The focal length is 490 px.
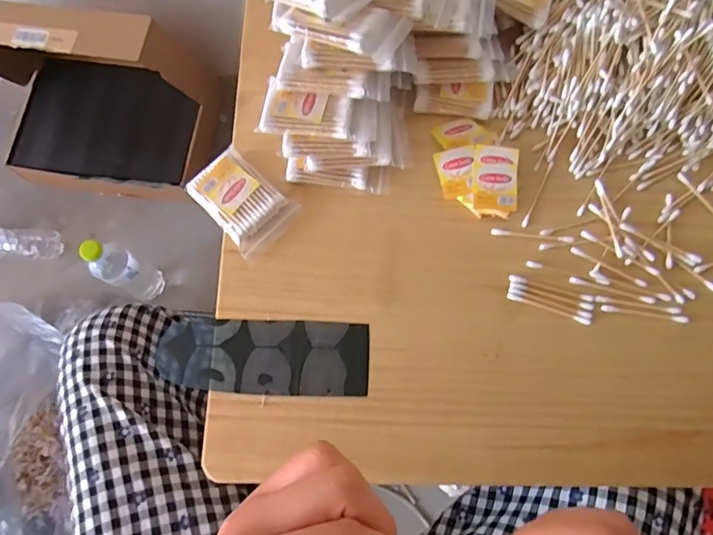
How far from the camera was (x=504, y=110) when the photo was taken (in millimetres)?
468

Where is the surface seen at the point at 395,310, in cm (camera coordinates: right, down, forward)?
(3.3, 3.7, 41.9)

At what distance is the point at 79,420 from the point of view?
424 millimetres

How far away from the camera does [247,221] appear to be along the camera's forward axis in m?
0.42

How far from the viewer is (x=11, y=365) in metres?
0.75

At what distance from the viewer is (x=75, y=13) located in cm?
74.4

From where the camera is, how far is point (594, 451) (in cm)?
39.5

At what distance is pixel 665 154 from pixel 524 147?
0.13m

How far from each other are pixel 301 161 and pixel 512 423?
284mm

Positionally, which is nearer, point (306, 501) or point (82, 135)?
point (306, 501)

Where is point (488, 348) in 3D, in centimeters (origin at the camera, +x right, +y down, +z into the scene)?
(11.2, 6.9, 41.5)

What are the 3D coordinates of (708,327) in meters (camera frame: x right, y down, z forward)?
(0.305, 0.052, 0.424)

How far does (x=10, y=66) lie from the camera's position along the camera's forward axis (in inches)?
36.78

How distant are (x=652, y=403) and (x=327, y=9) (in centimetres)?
40.9

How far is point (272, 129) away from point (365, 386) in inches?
8.83

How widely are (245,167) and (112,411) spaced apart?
242 millimetres

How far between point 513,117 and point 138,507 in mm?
470

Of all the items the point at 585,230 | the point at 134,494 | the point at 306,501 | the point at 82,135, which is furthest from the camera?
the point at 82,135

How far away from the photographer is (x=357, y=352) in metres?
0.41

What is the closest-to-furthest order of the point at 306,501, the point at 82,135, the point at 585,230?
the point at 306,501, the point at 585,230, the point at 82,135

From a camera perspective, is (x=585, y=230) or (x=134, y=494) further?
(x=585, y=230)

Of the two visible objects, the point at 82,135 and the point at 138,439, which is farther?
the point at 82,135

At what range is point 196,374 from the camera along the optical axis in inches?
16.01
